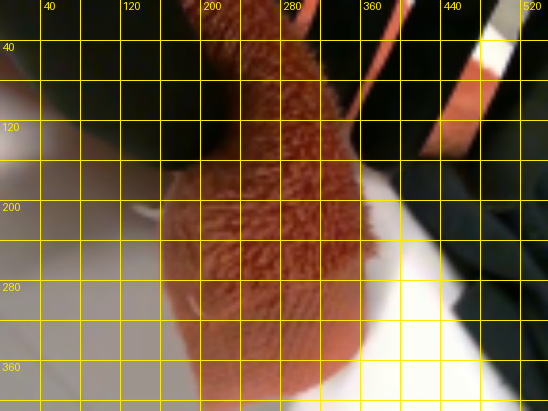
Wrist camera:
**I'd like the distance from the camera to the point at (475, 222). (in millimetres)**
216 millimeters.

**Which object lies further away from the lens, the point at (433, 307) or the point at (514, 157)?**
The point at (433, 307).

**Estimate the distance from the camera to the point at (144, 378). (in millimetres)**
134 millimeters.

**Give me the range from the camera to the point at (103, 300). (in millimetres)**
137 millimeters.

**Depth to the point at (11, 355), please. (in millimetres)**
122 millimeters.

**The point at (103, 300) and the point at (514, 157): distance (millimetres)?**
91 millimeters.

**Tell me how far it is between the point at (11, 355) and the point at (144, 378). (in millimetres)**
27 millimeters.

